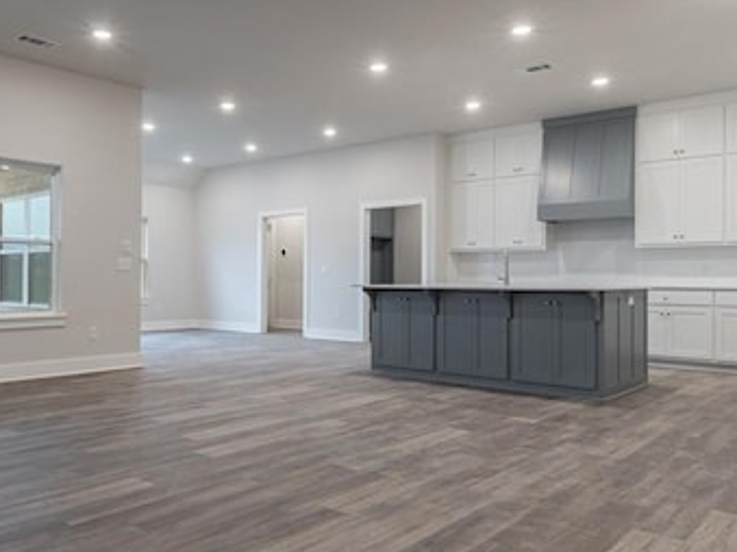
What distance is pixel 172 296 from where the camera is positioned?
1185 centimetres

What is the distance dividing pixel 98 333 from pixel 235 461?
3.76 meters

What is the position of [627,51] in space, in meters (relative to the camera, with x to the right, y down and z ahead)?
(2.27, -2.01, 6.34)

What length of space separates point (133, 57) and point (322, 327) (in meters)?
5.62

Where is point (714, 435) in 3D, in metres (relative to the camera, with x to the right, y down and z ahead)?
(2.14, 1.01, 4.54)

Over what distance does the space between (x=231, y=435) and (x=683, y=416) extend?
10.6 feet

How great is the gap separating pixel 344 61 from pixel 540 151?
3.57 metres

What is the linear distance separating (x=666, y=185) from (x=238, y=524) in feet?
23.1

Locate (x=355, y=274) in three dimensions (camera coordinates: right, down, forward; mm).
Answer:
(-239, -15, 10222)

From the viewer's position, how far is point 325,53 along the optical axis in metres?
6.17

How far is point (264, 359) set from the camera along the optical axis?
7.84 m

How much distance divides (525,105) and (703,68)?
1.88m

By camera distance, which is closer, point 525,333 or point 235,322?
point 525,333

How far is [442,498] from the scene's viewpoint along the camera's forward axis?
3.08 metres

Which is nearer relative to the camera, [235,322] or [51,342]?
[51,342]

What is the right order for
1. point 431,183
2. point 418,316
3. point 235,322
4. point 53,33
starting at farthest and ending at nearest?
point 235,322, point 431,183, point 418,316, point 53,33

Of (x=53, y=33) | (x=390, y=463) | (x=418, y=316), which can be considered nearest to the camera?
(x=390, y=463)

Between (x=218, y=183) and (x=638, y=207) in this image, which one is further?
(x=218, y=183)

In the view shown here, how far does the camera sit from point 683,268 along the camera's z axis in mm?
8271

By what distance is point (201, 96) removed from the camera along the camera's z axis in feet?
24.4

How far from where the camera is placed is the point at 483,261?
9723mm

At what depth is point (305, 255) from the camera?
10.8 metres

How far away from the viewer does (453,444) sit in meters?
4.07
